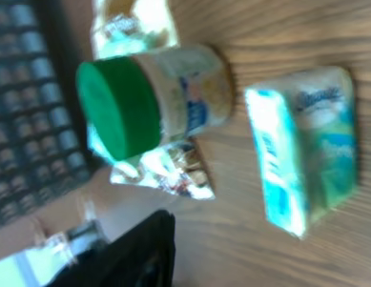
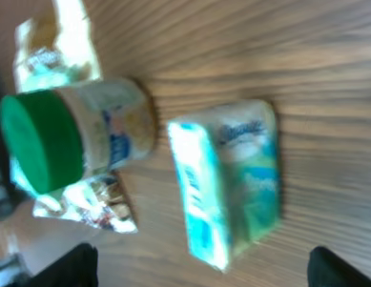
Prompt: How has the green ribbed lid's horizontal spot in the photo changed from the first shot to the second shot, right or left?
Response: left

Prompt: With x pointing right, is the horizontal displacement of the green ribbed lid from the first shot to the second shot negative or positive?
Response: negative

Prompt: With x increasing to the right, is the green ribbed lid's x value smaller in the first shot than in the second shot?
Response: no

